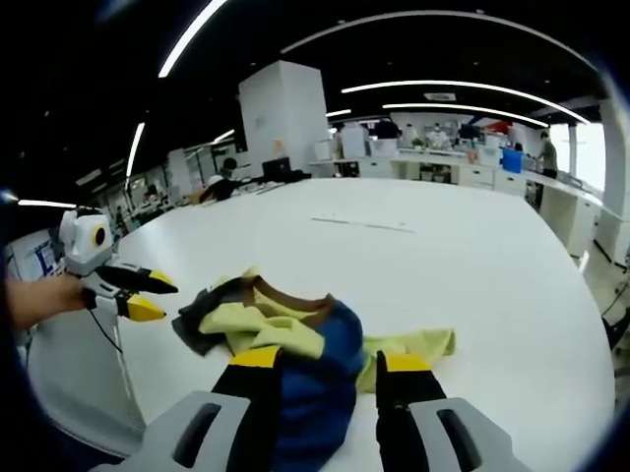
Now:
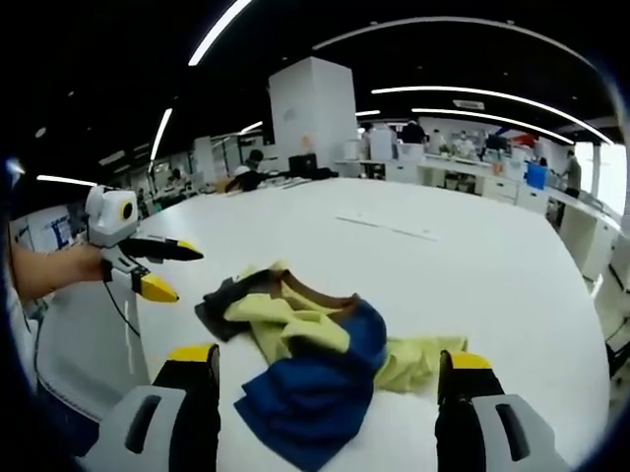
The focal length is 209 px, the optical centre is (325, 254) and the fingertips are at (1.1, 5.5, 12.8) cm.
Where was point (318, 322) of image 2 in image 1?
[289, 327]
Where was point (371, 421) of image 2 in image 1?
[357, 428]
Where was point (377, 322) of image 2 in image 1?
[353, 322]
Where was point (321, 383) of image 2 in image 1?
[300, 392]
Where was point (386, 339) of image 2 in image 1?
[362, 340]
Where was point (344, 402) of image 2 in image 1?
[325, 410]
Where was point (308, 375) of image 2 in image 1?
[287, 384]
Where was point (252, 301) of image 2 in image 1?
[225, 311]
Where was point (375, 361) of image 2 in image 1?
[352, 364]
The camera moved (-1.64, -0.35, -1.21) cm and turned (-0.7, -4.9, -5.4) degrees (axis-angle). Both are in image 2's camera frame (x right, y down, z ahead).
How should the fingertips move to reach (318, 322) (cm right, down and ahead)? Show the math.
Match in image 1: (289, 327)
Lens distortion: too large to triangulate
Depth by eye ≈ 20.5 cm
Right of the camera ≈ -0.7 cm
Down from the camera ≈ 6.9 cm
From the fingertips = (right, down, depth) − fingertips = (-0.7, 6.9, 20.5) − (1.1, 5.5, 12.8) = (-1.8, 1.4, 7.7) cm
Between the fingers? no
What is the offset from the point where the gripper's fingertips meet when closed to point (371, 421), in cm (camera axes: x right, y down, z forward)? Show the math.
Match in image 1: (357, 428)
Lens distortion: too large to triangulate
Depth by eye ≈ 14.4 cm
Right of the camera ≈ 4.2 cm
Down from the camera ≈ 15.5 cm
From the fingertips = (right, down, depth) − fingertips = (4.2, 15.5, 14.4) − (1.1, 5.5, 12.8) = (3.1, 10.0, 1.6) cm
Between the fingers? no
